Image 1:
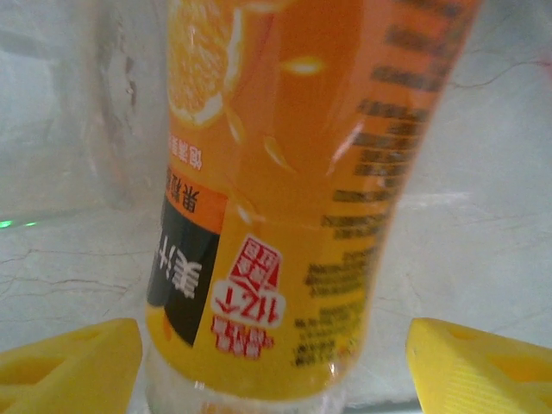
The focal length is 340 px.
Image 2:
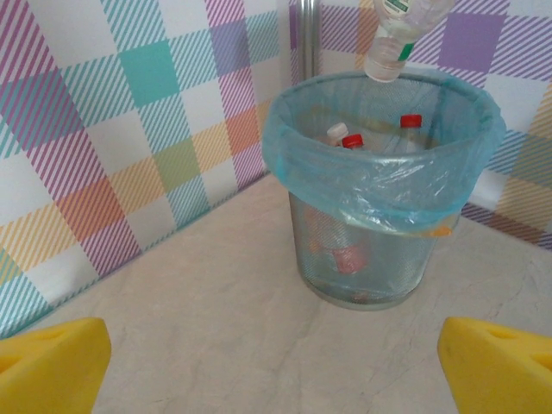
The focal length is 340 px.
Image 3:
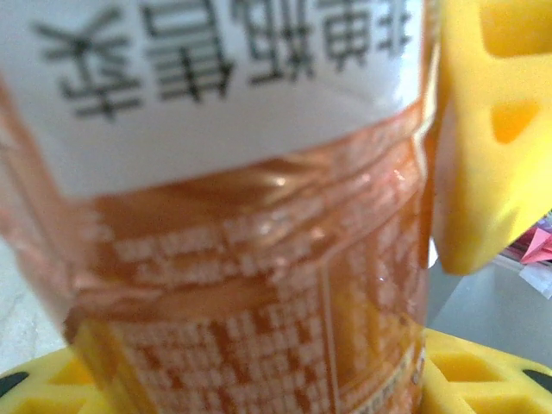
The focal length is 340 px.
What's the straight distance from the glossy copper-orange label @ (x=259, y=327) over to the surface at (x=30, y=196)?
around 1.4 in
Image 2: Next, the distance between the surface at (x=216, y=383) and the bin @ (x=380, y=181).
around 13.2 in
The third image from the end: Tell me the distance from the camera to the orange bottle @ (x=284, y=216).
around 2.4 in
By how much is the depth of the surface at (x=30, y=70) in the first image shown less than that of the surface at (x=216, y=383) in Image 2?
13.7 in
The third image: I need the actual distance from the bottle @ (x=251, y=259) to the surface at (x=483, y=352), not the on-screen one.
around 2.3 in
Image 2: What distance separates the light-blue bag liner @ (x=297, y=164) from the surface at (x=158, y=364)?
around 13.5 in
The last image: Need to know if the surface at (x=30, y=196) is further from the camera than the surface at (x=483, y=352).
no
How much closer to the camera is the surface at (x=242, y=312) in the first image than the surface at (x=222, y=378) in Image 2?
15.2 in
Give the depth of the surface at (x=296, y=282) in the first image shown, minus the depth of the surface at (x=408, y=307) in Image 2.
-17.7 in
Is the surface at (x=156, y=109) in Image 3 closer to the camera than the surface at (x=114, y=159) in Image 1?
yes
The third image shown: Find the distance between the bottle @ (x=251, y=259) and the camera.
around 1.8 in
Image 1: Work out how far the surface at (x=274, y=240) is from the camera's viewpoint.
around 2.5 in
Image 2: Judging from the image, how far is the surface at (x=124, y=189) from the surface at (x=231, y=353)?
around 13.2 in
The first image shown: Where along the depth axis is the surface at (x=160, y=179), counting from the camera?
around 4.6 in
